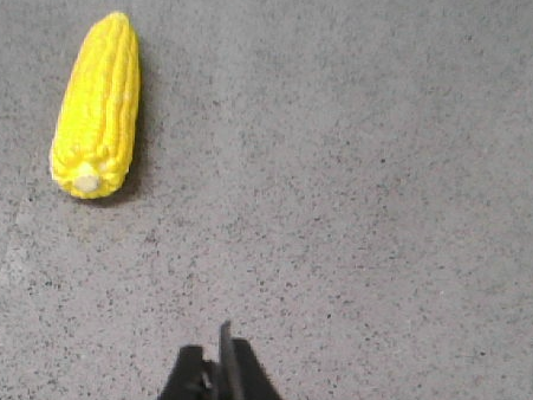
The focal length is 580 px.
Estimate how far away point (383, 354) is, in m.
0.31
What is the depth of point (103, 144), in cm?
33.7
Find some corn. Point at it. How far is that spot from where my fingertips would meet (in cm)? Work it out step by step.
Where the fingertips would meet: pixel (220, 388), depth: about 11.7 cm
Corn: pixel (97, 107), depth: about 35.2 cm
Forward = object depth - fingertip depth = 35.2 - 11.7 = 23.5 cm
Right of the fingertips: about -6.8 cm
Down from the fingertips: about -10.5 cm
Straight-line distance = sqrt(forward^2 + right^2 + down^2) = sqrt(23.5^2 + (-6.8)^2 + (-10.5)^2) = 26.6 cm
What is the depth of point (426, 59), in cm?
46.9
